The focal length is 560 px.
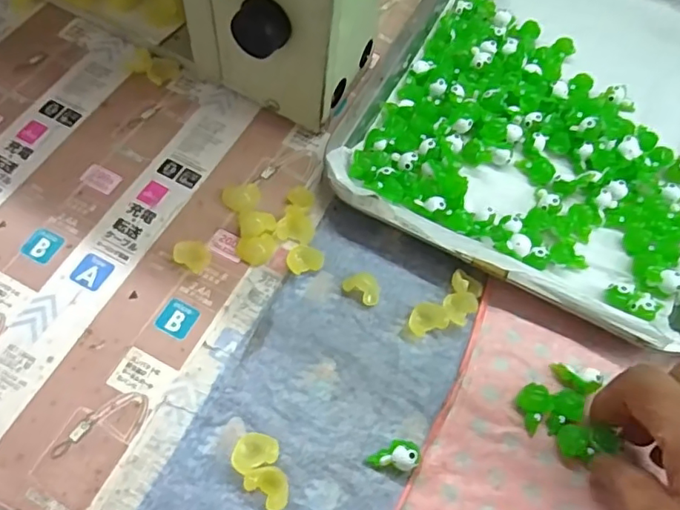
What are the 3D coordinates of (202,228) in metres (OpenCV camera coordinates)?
(-0.087, -0.017, 0.351)

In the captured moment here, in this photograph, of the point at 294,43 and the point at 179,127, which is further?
the point at 179,127

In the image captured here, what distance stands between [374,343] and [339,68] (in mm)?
176

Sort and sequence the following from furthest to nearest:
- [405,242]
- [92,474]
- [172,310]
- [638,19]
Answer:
[638,19], [405,242], [172,310], [92,474]

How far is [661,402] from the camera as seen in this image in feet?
0.79

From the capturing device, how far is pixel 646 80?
1.479ft

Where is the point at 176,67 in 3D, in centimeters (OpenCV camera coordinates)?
(-11.9, -13.7, 40.7)

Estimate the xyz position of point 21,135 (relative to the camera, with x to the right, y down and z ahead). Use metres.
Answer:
(-0.213, -0.080, 0.371)

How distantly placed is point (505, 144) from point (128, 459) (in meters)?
0.31

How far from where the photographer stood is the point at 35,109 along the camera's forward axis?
382mm

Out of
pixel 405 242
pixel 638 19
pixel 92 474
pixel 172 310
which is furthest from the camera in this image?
pixel 638 19

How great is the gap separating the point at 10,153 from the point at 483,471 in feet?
1.16

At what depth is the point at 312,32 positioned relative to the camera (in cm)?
31.6

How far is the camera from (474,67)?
413mm

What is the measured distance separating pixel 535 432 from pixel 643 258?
0.14m

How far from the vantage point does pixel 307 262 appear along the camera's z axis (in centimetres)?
33.9

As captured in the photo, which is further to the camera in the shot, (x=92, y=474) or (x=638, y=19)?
(x=638, y=19)

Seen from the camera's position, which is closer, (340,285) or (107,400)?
(107,400)

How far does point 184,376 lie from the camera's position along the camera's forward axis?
12.07 inches

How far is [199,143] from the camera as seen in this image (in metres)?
0.38

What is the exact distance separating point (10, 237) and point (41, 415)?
11.4 cm

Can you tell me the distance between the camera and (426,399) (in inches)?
12.28

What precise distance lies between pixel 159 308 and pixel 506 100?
27.8 centimetres
